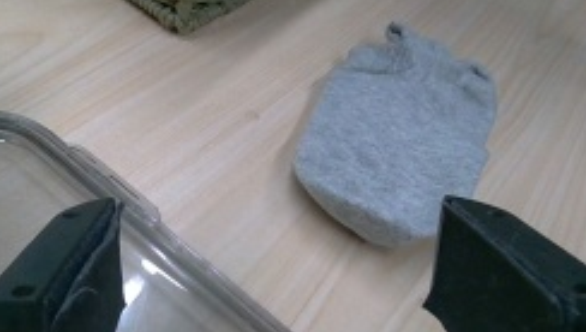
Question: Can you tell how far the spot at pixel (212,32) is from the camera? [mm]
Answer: It's roughly 247 millimetres from the lens.

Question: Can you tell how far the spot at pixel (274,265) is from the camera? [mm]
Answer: That's 177 millimetres.

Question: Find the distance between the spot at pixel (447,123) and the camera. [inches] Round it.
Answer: 10 inches from the camera.

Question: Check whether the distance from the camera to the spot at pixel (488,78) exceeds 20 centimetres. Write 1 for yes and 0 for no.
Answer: 1

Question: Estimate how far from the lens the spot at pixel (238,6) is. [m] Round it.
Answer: Depth: 0.27 metres.

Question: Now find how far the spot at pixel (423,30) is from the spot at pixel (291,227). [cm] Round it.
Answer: 18 centimetres

